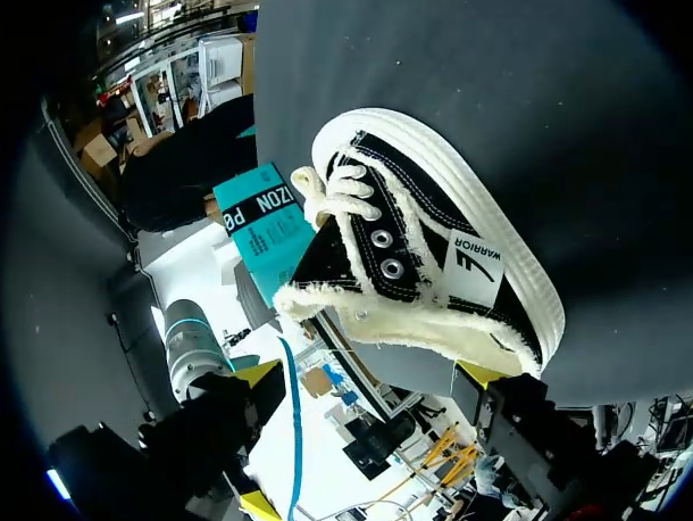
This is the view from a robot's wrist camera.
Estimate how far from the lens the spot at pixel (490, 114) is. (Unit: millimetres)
Maybe 102 millimetres.
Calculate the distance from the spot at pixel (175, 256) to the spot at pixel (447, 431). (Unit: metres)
They're about 4.703 metres apart.
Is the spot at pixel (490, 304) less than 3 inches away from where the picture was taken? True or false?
False.
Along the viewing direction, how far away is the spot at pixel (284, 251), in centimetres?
Roughly 42.8 centimetres.
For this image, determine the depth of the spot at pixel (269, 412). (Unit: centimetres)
Looks like 8.4 centimetres.
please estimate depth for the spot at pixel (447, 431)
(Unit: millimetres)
Estimated at 2371 millimetres.
